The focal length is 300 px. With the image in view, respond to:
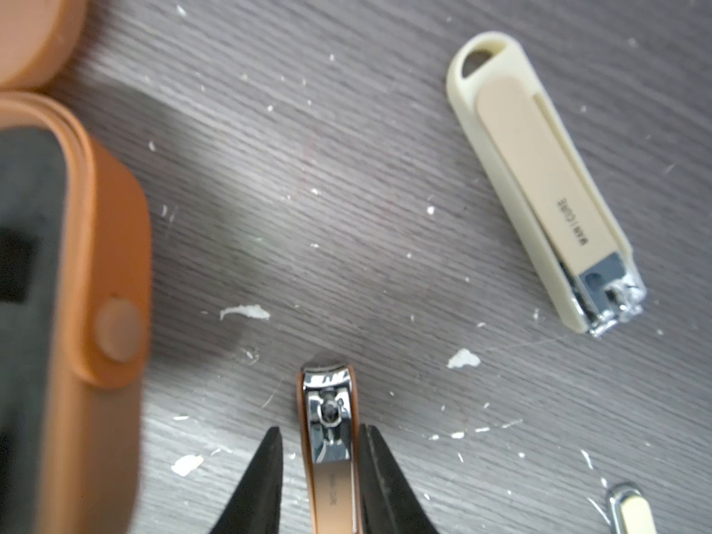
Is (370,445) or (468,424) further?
(468,424)

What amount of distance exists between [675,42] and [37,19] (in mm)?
168

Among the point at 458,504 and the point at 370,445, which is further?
the point at 458,504

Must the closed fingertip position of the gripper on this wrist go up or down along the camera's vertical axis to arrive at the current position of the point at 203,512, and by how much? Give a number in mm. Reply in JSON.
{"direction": "down", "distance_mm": 36}

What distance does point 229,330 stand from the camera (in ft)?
0.311

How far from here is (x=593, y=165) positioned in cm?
9.5

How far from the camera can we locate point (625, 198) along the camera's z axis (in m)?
0.099

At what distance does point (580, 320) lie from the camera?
94 mm

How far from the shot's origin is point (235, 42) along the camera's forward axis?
0.078 metres

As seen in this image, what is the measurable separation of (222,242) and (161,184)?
0.90 inches

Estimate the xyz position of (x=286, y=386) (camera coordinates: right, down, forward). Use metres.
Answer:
(-0.024, 0.038, 0.101)

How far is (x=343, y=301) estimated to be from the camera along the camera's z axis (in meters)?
0.097

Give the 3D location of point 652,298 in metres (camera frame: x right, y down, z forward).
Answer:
(0.097, 0.010, 0.107)

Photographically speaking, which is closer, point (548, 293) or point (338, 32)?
point (338, 32)

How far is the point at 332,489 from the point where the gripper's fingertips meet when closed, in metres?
0.018

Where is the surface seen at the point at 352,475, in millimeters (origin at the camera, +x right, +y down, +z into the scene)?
(-2, 64, 98)

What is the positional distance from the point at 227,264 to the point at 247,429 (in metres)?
0.056

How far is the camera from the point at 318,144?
0.281ft

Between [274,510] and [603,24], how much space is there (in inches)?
5.78

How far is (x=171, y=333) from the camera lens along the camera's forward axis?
3.66 inches

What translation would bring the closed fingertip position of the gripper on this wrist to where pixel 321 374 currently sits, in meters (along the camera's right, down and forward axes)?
(-0.005, -0.017, 0.005)

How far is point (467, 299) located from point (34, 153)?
0.391 ft

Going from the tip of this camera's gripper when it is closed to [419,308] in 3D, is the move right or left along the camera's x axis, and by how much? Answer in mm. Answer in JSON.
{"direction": "right", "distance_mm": 28}

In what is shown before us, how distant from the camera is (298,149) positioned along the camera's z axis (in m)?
0.085

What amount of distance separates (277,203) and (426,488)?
0.112 meters
